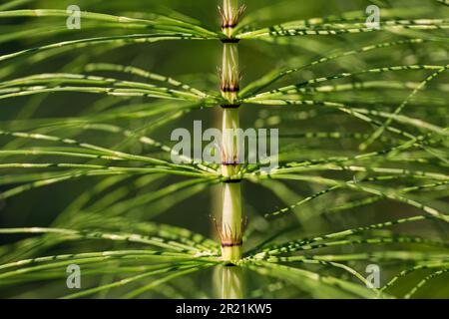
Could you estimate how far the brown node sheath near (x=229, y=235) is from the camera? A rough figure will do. The brown node sheath near (x=229, y=235) sits about 48 cm away.
